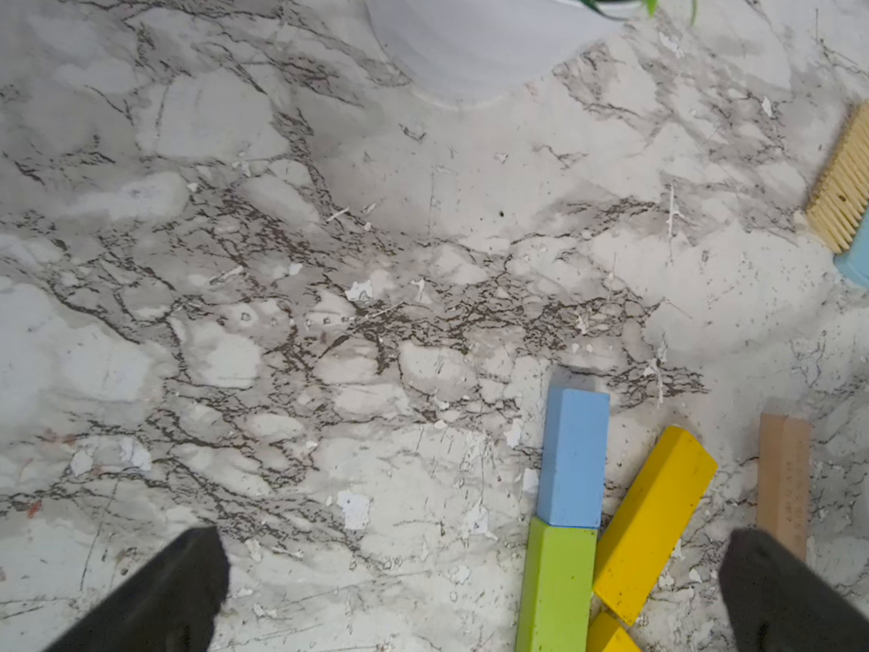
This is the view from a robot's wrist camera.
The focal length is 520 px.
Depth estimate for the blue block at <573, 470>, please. ~25.3 centimetres.
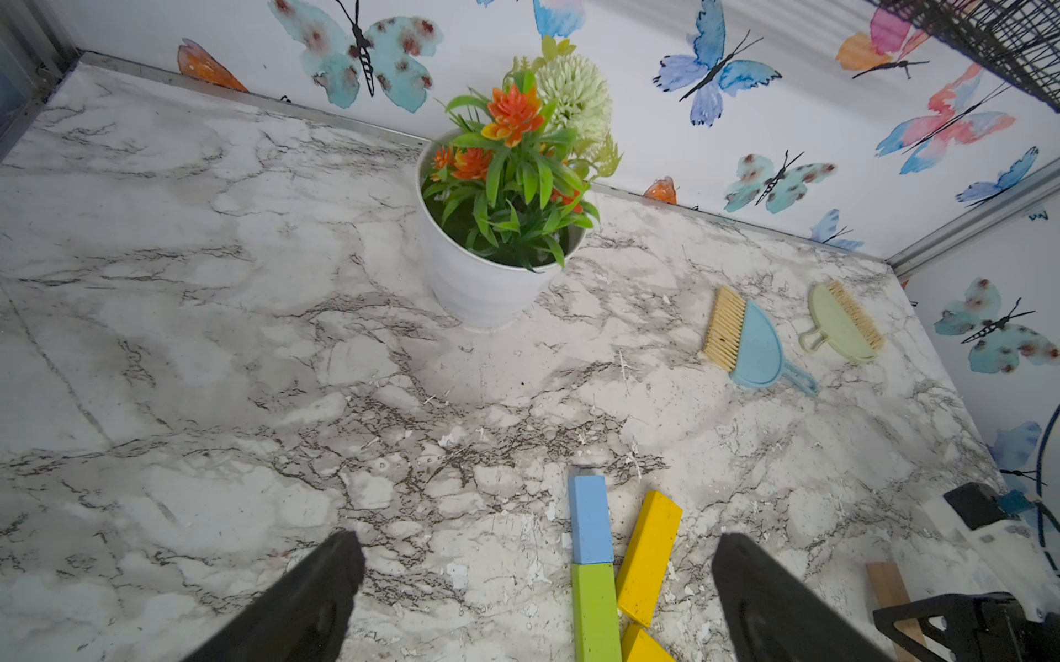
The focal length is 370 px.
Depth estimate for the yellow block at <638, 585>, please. ~28.6 centimetres.
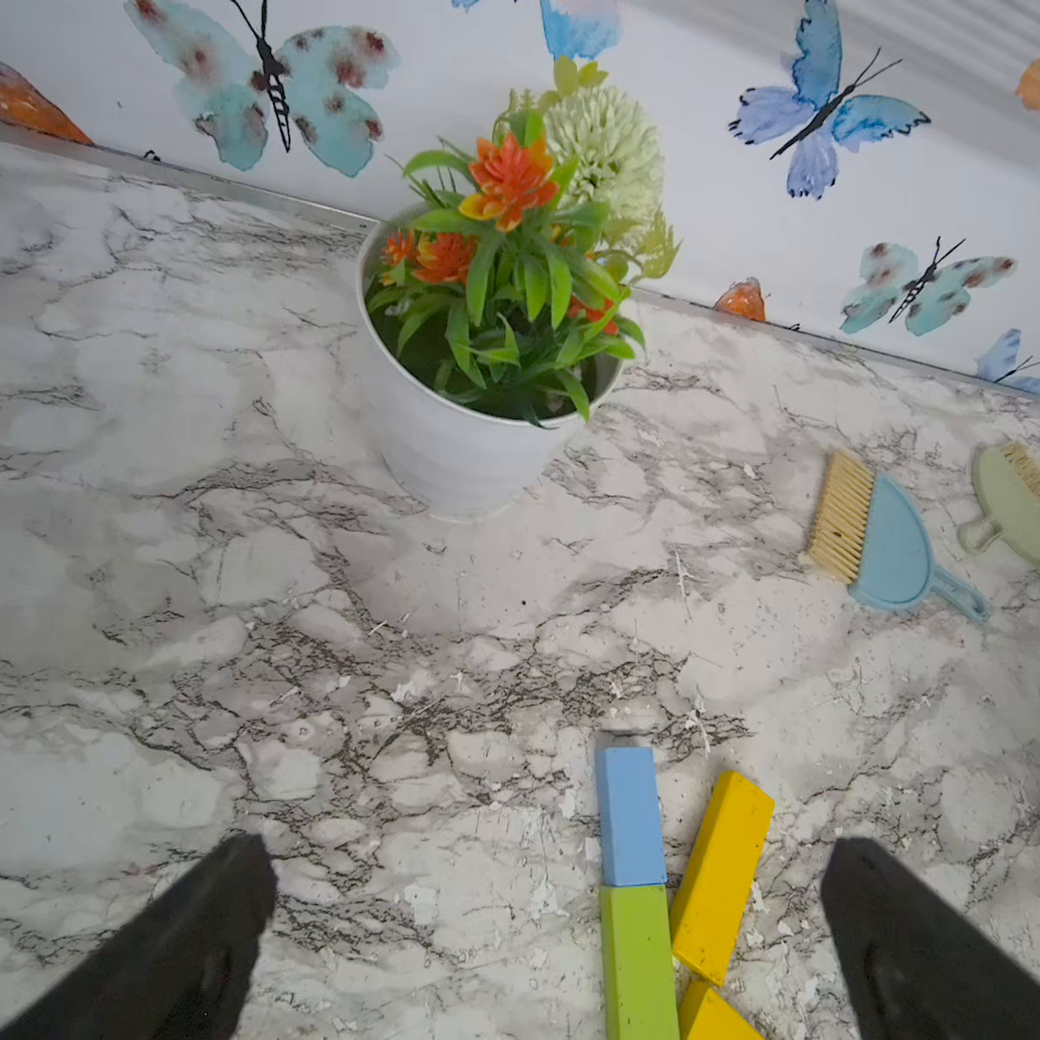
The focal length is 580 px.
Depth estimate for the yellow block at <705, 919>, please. ~28.7 centimetres.
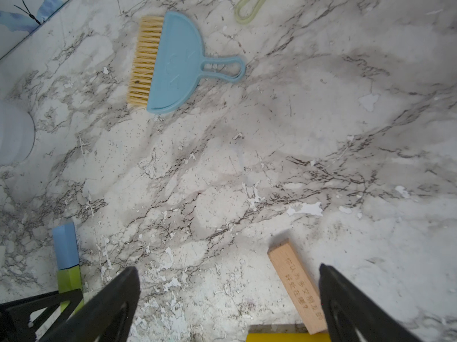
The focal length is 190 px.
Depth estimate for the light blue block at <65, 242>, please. ~28.5 centimetres.
